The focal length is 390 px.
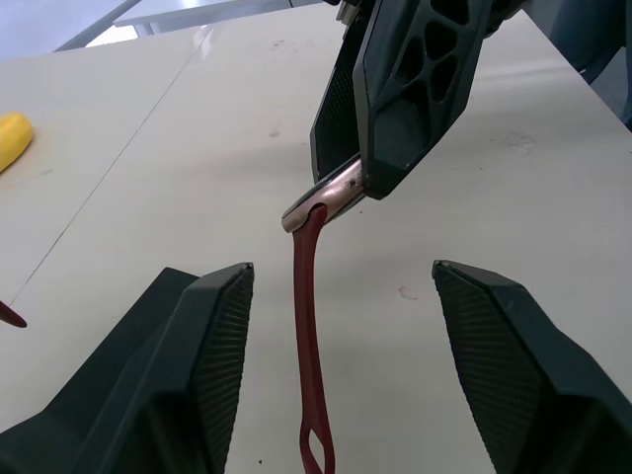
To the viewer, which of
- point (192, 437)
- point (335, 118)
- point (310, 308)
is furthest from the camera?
point (335, 118)

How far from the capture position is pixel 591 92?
0.30 metres

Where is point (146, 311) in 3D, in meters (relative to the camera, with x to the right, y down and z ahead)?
(-0.094, 0.042, 0.220)

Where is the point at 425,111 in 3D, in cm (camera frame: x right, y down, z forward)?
(2.8, -3.1, 9.3)

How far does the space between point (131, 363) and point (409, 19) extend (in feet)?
0.30

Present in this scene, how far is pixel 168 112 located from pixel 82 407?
340 mm

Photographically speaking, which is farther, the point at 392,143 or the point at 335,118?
the point at 335,118

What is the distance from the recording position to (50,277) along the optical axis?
268 millimetres

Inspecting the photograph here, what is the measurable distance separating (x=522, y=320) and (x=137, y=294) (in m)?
0.23

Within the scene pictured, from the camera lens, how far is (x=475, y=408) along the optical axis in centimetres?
7.9

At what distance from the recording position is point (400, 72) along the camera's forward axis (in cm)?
9.1

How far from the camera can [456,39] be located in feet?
0.29

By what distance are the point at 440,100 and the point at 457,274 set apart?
4.3cm

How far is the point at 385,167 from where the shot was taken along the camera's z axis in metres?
0.09

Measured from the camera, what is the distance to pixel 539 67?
1.134 feet

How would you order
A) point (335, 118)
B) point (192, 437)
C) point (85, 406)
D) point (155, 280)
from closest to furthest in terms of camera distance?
point (192, 437), point (335, 118), point (85, 406), point (155, 280)

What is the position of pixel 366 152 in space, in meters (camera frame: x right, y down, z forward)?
(0.013, -0.020, 0.091)

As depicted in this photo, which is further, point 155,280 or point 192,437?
point 155,280

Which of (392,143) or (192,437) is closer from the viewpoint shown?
(192,437)

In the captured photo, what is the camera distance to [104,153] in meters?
0.39

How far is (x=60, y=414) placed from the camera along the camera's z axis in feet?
0.60

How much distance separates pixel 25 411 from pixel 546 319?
0.24 m

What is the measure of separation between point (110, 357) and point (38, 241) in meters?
0.16
